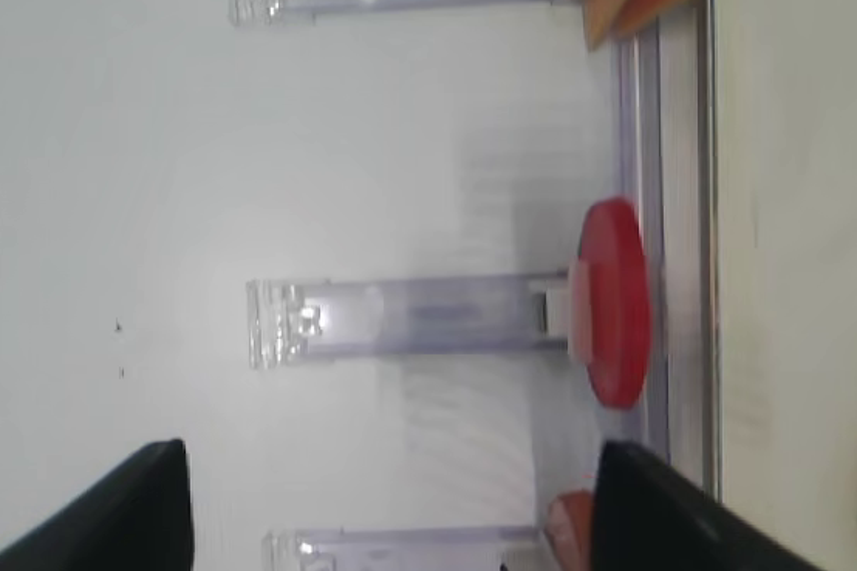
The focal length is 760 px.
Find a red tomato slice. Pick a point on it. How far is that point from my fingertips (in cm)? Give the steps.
Where the fingertips would meet: at (391, 471), depth ≈ 12.1 cm
Red tomato slice: at (616, 322), depth ≈ 27.1 cm
Forward = object depth − fingertip depth = 27.1 − 12.1 = 15.0 cm
Right of the fingertips ≈ 8.1 cm
Down from the fingertips ≈ -1.9 cm
Total distance = √(forward² + right² + down²) = √(15.0² + 8.1² + (-1.9)²) = 17.2 cm
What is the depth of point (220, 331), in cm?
34.8
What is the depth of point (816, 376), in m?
0.338
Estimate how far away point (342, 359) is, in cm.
34.7
